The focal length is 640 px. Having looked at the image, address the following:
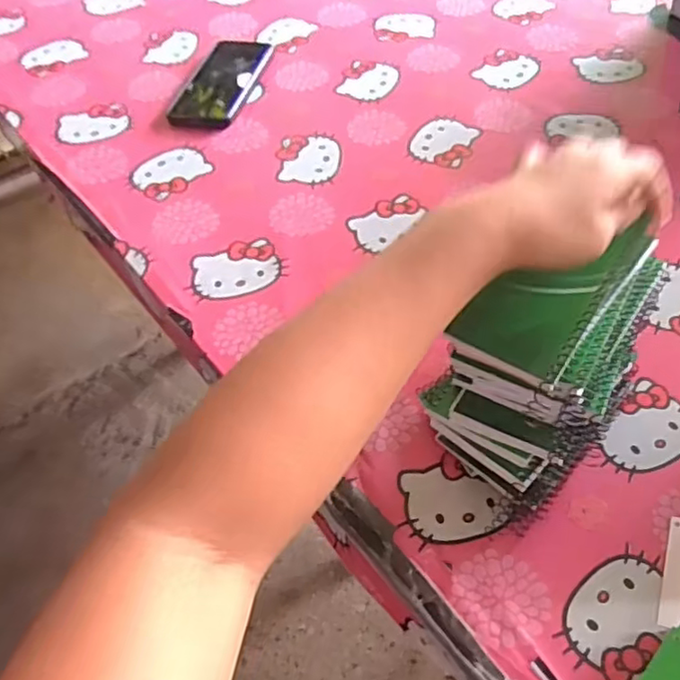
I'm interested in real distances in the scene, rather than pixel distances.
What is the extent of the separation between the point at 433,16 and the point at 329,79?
190 millimetres

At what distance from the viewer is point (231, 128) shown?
32.12 inches

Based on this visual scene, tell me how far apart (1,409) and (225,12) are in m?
1.135

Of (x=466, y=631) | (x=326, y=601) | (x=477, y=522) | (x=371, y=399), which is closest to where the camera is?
(x=371, y=399)

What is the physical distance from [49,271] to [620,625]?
152.9cm

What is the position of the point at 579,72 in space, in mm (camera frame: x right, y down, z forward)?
(299, -320, 782)

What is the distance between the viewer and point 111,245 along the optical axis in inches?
27.98

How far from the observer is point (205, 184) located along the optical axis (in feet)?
2.485

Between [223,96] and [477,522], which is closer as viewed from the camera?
[477,522]

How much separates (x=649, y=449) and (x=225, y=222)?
0.469 metres

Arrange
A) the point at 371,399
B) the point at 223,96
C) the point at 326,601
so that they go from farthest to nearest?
the point at 326,601 > the point at 223,96 > the point at 371,399

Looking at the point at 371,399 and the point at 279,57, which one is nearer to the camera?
the point at 371,399

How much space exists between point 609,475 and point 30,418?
5.346 feet

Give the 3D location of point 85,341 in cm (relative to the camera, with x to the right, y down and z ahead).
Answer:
(-58.6, 2.8, 178.2)

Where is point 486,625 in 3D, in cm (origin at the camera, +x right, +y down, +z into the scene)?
(9.4, 18.5, 38.1)

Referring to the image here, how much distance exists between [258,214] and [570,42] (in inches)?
18.31

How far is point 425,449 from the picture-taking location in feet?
1.580

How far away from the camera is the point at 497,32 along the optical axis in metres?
0.867

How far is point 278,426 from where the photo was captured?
0.275 metres

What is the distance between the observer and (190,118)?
843 mm

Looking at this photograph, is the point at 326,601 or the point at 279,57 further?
the point at 326,601

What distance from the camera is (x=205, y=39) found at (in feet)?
3.152

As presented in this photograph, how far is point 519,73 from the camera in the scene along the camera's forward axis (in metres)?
0.799
